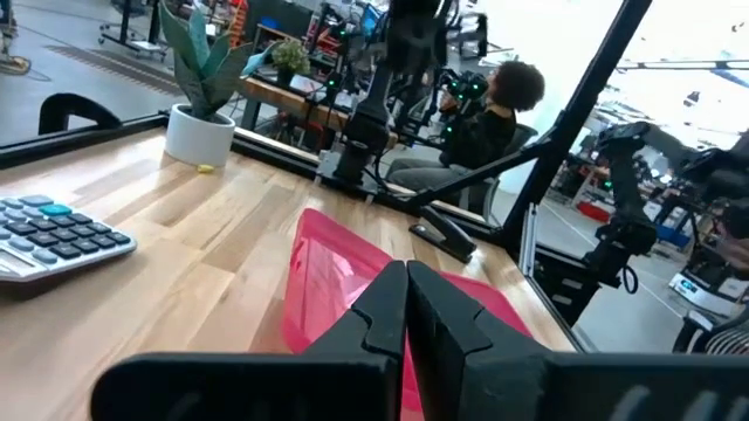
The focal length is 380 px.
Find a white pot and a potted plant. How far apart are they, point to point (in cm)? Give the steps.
White pot: at (199, 139), depth ~ 61.0 cm
Potted plant: at (289, 53), depth ~ 191.6 cm
Gap in the image plane ~ 71.3 cm
Depth gap = 191.6 - 61.0 = 130.6 cm
Distance = sqrt(gap in the image plane**2 + depth gap**2) = sqrt(71.3**2 + 130.6**2) = 148.8 cm
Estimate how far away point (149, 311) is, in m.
0.316
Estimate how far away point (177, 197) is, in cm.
51.1
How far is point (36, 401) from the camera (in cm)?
22.3
